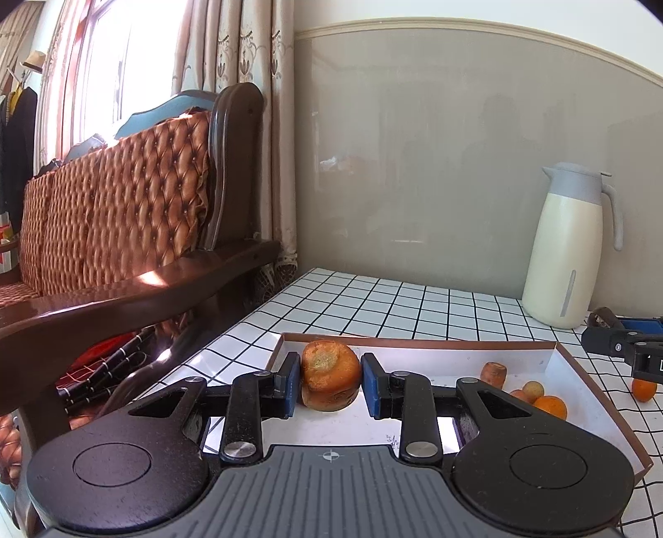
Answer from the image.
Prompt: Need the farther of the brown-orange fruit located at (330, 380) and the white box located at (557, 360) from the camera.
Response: the white box

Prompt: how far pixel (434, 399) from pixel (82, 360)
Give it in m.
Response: 0.665 meters

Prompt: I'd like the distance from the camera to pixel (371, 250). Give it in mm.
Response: 637 millimeters

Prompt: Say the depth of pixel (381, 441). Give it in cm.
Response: 23.5 centimeters

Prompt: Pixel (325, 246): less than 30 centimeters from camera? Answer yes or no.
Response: no

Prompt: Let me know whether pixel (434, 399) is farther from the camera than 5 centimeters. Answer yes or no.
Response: yes

